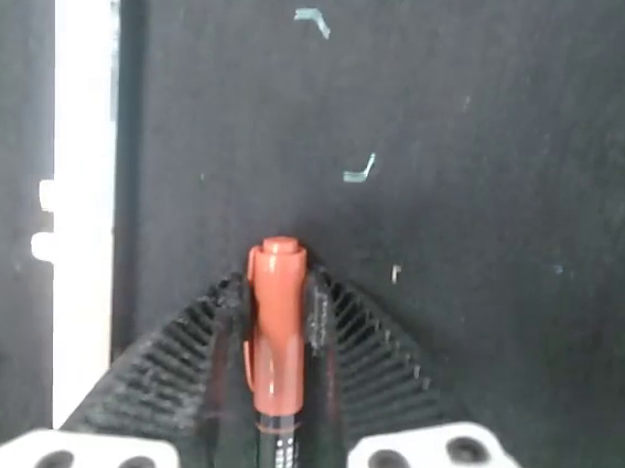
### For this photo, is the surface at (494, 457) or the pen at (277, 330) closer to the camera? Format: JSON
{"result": "surface at (494, 457)"}

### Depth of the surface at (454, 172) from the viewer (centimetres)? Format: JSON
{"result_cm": 12}

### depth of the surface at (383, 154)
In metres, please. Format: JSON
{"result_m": 0.12}

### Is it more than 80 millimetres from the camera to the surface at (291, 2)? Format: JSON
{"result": true}

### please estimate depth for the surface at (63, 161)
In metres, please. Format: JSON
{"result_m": 0.12}

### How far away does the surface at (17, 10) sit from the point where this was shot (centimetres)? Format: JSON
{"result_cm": 11}

